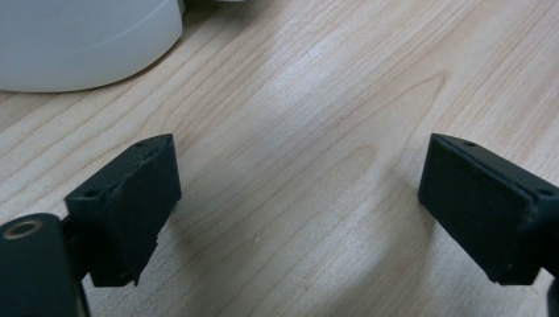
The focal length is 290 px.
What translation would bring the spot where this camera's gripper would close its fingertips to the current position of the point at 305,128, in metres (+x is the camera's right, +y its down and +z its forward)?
(0.005, -0.007, 0.004)

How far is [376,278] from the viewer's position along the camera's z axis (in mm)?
90

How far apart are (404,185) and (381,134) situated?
2.1 cm

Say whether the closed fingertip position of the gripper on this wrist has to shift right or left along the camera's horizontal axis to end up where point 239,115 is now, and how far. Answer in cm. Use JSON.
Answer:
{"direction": "left", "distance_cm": 2.1}

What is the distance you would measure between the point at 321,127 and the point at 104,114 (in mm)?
86

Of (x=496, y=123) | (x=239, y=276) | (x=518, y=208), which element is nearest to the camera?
(x=518, y=208)

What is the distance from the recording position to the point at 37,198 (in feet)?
0.329

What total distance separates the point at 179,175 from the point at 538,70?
6.16 inches

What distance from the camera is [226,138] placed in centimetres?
11.0

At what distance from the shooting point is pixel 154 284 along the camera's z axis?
0.089 m

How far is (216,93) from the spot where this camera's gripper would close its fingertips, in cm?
3.9

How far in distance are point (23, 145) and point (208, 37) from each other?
0.281ft

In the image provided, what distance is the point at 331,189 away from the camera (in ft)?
0.335

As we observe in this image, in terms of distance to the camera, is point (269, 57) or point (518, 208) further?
point (269, 57)

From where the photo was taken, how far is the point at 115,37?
101 mm

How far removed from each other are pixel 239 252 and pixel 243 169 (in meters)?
0.029

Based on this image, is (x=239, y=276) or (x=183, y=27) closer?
(x=239, y=276)

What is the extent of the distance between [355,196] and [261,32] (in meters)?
0.085

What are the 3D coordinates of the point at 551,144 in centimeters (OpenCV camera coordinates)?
(10.5, -0.5, 10.9)

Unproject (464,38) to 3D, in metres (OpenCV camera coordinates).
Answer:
(0.085, -0.055, 0.131)

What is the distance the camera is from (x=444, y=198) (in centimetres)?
8.3

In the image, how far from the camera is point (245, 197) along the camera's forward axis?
3.97 inches

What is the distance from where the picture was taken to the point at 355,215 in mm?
98

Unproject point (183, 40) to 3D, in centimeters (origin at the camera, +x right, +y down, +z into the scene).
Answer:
(-4.3, -5.4, 12.9)

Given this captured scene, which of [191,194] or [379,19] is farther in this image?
[379,19]

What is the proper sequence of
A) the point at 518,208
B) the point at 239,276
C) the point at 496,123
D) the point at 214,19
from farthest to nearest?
1. the point at 214,19
2. the point at 496,123
3. the point at 239,276
4. the point at 518,208

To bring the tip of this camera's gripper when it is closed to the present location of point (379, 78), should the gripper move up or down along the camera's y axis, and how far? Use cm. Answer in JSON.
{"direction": "up", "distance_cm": 2.9}
